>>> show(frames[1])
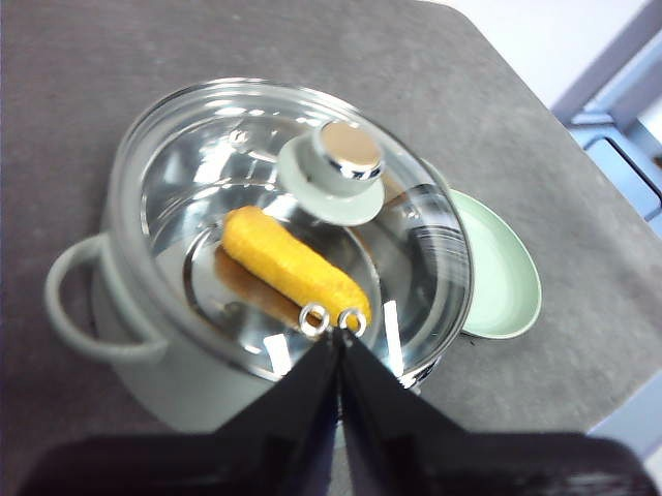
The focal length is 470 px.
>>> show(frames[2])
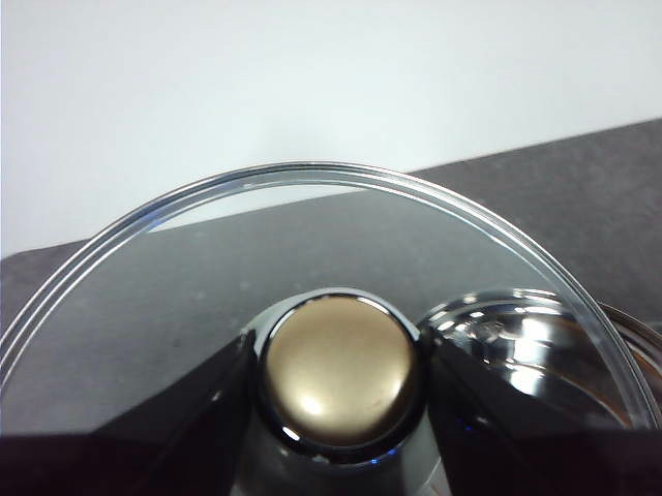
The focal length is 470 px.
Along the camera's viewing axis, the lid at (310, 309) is 11.1 cm out.
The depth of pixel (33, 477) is 5.2 cm.
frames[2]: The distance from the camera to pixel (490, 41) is 75.5 cm.
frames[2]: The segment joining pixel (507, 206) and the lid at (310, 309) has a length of 71.7 cm.
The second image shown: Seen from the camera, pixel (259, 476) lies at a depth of 10.7 cm.
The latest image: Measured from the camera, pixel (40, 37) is 65.3 cm away.
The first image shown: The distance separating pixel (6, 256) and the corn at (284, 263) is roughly 20.9 cm.
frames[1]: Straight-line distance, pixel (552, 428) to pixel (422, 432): 46.4 cm.
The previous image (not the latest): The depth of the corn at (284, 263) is 34.1 cm.
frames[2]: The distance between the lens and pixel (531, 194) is 78.3 cm.
